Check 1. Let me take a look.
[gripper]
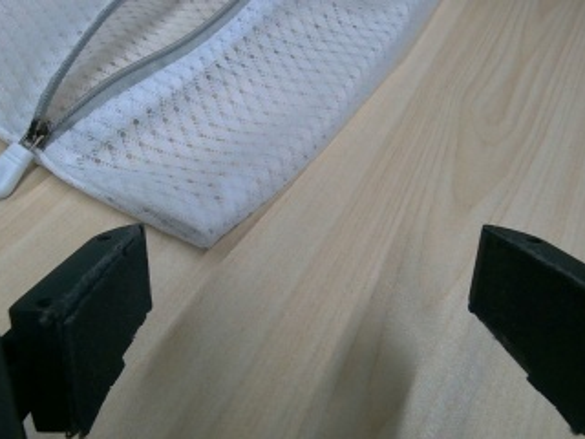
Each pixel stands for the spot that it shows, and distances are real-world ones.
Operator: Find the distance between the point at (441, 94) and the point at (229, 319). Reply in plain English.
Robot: It's about 5.4 in.
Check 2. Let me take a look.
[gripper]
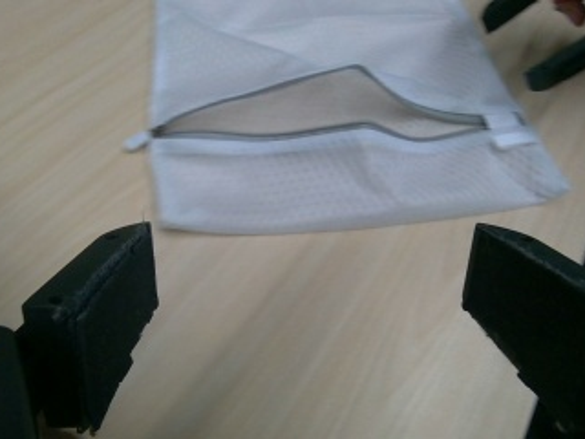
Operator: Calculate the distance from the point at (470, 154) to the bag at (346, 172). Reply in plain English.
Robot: I'd say 3.9 in.
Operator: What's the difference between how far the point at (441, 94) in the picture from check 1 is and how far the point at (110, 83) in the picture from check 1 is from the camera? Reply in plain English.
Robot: It's 1.4 in farther away.
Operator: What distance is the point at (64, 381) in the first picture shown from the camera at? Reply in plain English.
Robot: Close to 2.4 in.
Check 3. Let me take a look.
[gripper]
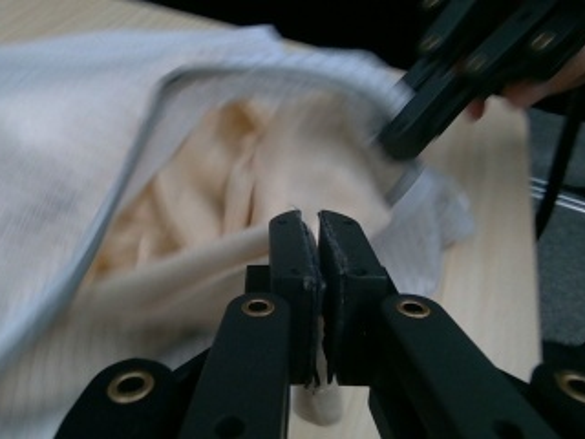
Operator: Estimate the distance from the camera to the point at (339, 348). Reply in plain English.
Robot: I'd say 3.1 in.
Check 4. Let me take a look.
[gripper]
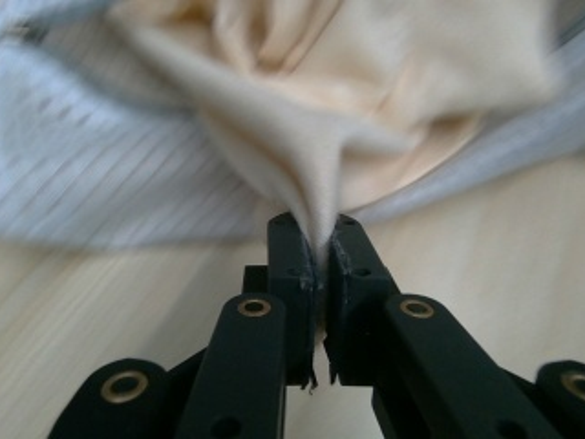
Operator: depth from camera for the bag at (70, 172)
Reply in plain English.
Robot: Its depth is about 4.4 in.
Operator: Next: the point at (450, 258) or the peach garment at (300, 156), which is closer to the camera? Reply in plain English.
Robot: That's the peach garment at (300, 156).
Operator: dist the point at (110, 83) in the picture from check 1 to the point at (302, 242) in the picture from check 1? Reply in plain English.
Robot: ~3.7 in
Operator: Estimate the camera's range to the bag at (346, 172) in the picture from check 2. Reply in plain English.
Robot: Maybe 10.6 in.
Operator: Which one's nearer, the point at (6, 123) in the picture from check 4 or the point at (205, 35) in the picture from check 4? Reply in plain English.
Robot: The point at (6, 123) in the picture from check 4 is nearer.
